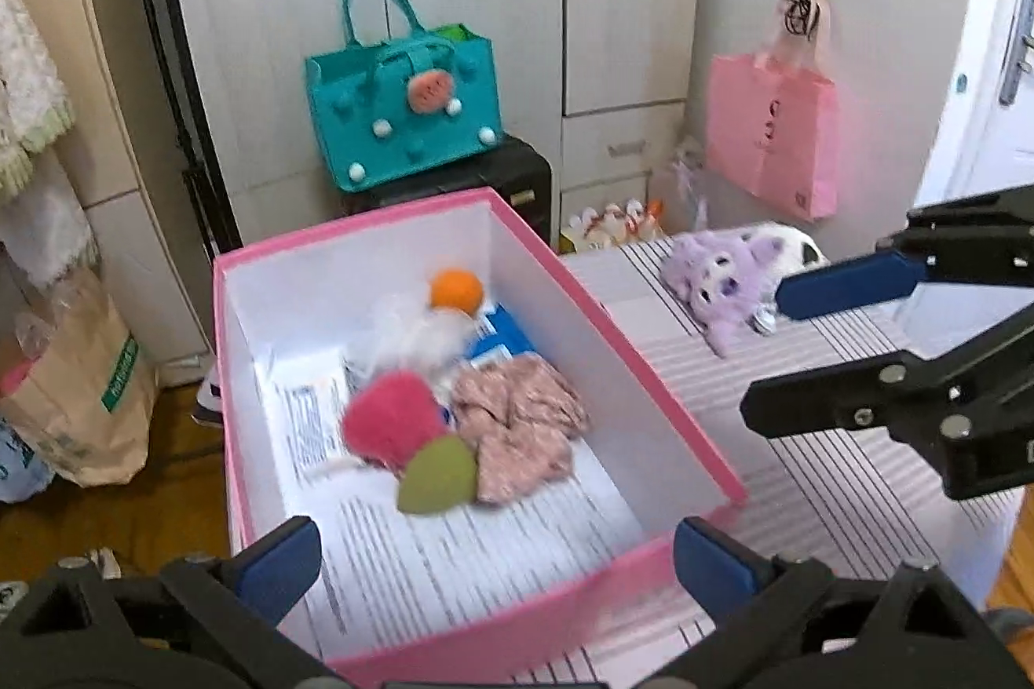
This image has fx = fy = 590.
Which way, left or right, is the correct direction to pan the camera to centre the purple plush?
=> Right
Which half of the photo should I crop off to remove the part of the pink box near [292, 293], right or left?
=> Left
